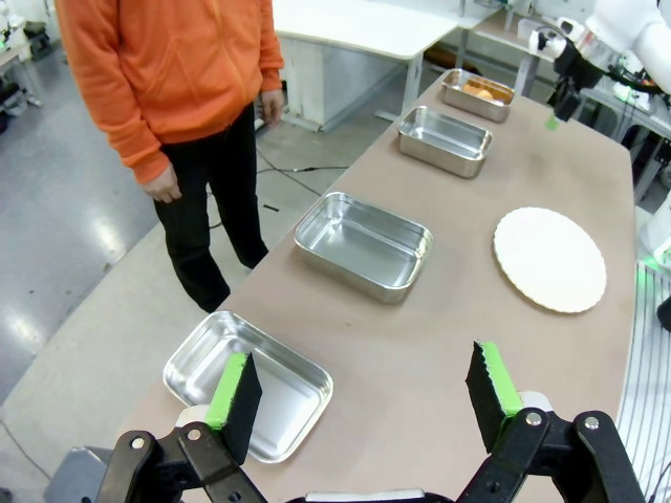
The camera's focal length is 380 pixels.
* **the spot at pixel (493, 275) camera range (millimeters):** 569
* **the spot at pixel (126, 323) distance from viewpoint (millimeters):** 1463
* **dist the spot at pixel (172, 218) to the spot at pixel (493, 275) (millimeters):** 845
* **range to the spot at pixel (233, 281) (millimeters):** 1593
